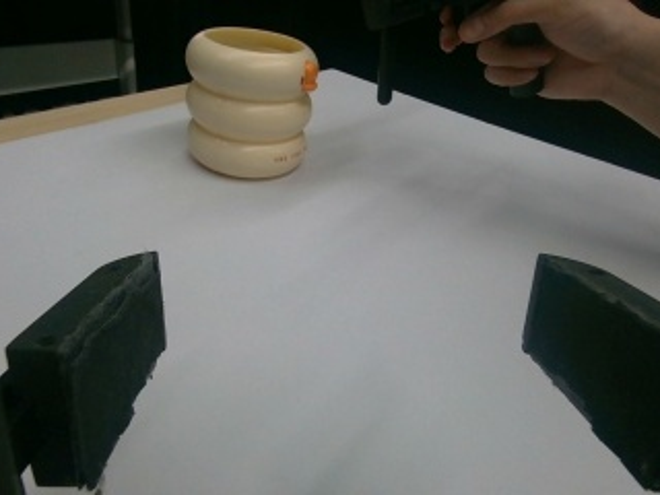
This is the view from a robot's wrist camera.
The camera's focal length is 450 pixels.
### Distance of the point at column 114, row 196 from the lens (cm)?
Maybe 31.4 centimeters.

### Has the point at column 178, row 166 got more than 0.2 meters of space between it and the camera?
yes

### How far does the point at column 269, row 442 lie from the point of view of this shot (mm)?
191 millimeters or so.

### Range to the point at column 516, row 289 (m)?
I'd say 0.316 meters.

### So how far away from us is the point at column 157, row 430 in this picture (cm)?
18.5 centimeters.

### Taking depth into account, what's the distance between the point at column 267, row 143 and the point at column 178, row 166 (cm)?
It's about 8.0 centimeters.

